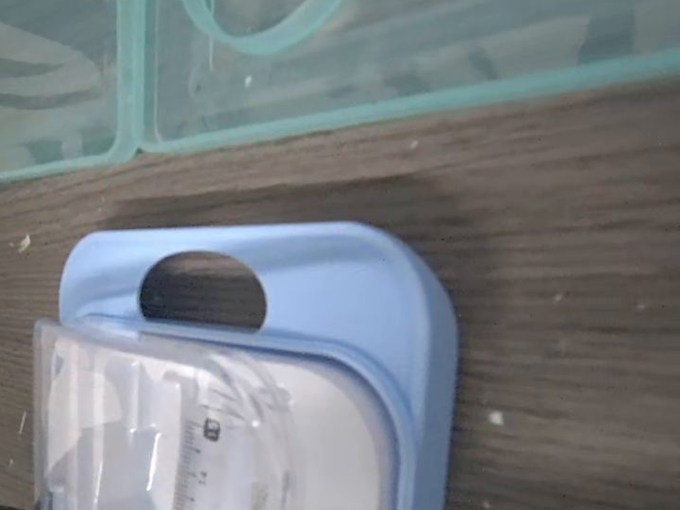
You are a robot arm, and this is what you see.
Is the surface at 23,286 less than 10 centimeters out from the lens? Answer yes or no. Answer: No
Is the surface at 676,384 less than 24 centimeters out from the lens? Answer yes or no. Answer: Yes
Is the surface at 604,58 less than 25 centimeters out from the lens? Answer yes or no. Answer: Yes
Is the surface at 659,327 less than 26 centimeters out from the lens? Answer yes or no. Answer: Yes
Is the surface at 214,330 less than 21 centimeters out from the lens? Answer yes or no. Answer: Yes
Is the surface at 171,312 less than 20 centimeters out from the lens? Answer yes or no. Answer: Yes
